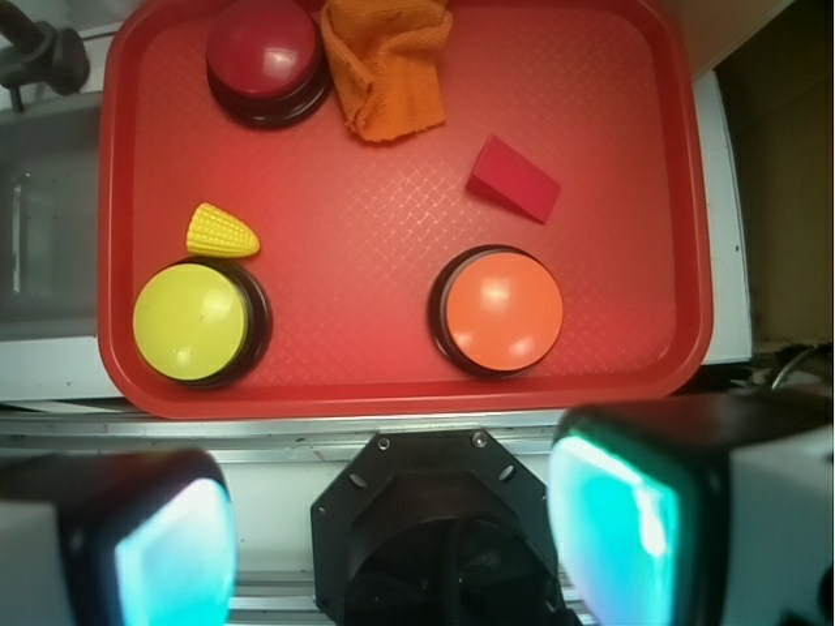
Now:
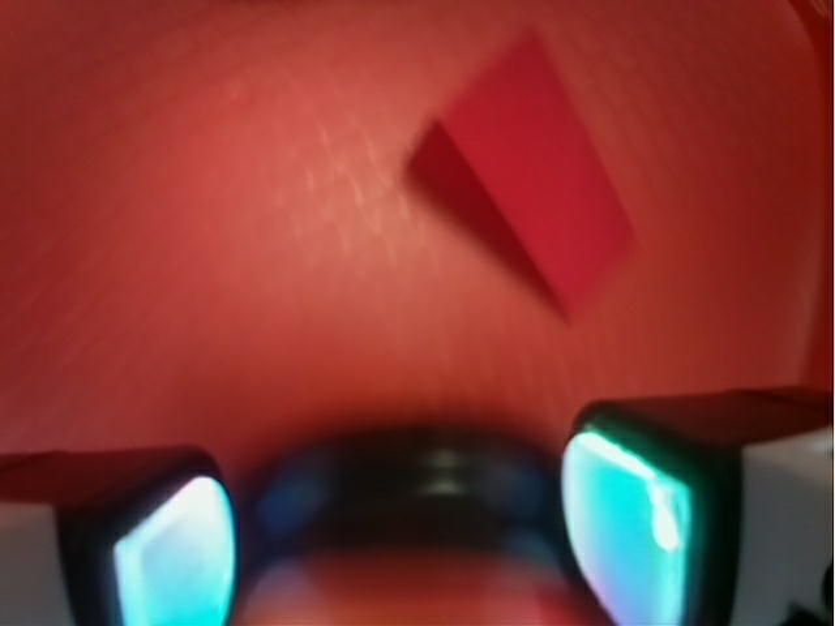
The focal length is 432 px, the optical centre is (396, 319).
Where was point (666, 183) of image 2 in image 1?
[586, 176]
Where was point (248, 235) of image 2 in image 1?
[424, 245]
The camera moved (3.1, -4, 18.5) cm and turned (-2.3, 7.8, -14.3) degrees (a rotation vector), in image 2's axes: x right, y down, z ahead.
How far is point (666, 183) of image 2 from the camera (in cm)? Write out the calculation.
Same point in image 1: (586, 176)
Lens distortion: too large to triangulate
Depth: about 13.2 cm
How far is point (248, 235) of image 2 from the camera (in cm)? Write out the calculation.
Same point in image 1: (424, 245)
Lens distortion: small
Corrected for the turn = (424, 245) rotated by (2.3, -7.8, 14.3) degrees = (385, 229)
Shift in x = 385 - 248 = 137 px
Pixels from centre = 385 - 396 = -11 px
Depth = (focal length * move right - pixels from centre * move ahead) / shift = (432 * 3.1 - (-11) * 18.5) / 137 = (1339.2 - (-203.5)) / 137 = 1542.7 / 137 = 11.3 cm
